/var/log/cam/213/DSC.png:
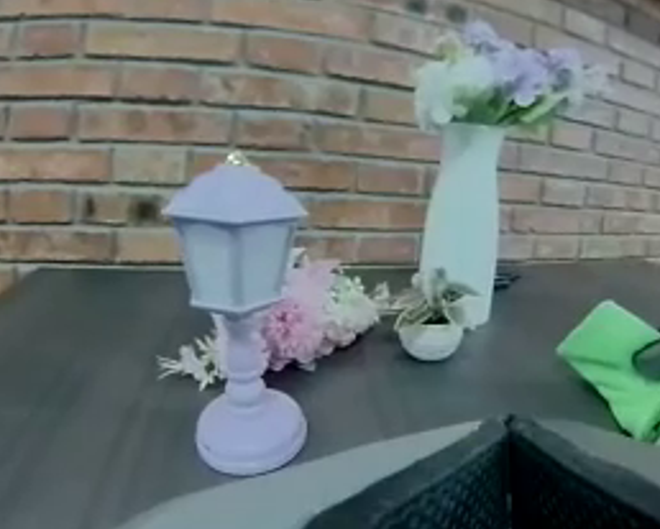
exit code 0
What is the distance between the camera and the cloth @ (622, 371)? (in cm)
25.6
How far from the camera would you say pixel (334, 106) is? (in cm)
58.1
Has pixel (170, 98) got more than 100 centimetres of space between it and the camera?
No
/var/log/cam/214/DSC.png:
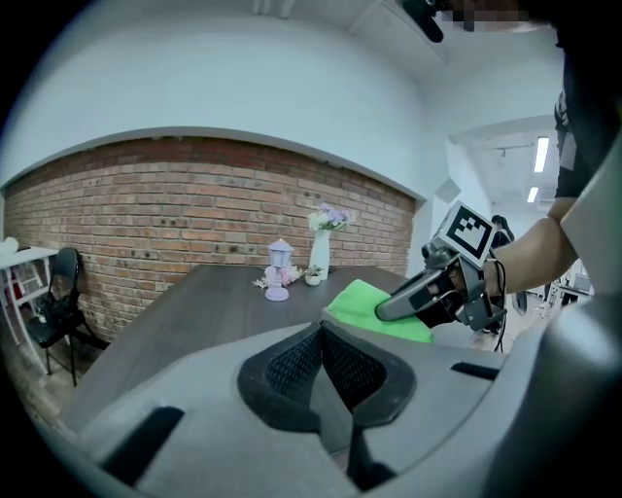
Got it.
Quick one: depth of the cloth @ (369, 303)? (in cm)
20.4
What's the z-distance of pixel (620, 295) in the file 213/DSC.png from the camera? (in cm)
50.1
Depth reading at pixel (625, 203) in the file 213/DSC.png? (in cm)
67.4
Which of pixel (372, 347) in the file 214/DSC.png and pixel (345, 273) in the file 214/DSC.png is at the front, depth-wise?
pixel (372, 347) in the file 214/DSC.png
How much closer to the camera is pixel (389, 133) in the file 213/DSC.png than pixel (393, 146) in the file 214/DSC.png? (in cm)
29.3
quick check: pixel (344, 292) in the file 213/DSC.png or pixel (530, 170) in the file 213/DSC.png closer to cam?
pixel (344, 292) in the file 213/DSC.png
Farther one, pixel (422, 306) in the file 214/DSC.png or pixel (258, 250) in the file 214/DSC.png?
pixel (258, 250) in the file 214/DSC.png
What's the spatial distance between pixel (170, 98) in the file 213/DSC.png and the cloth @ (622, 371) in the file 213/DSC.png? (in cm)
65.6
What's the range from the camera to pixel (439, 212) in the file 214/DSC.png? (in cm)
115.7
